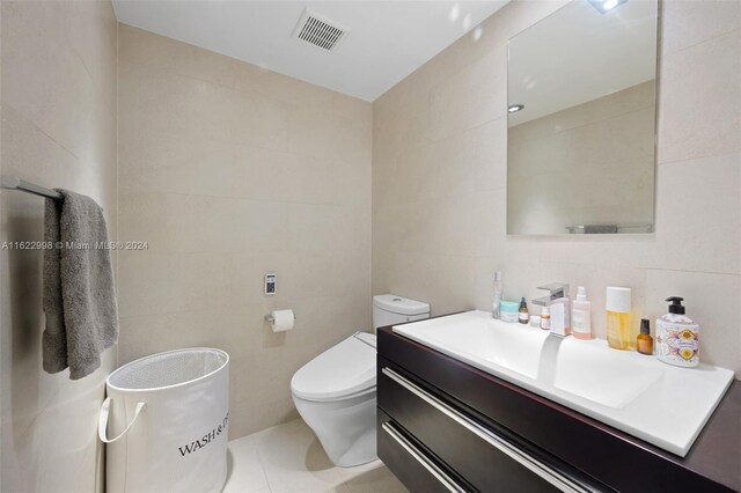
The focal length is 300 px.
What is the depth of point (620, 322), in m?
0.91
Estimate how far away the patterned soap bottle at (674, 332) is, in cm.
78.3
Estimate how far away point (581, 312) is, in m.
0.99
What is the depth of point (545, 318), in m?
1.09
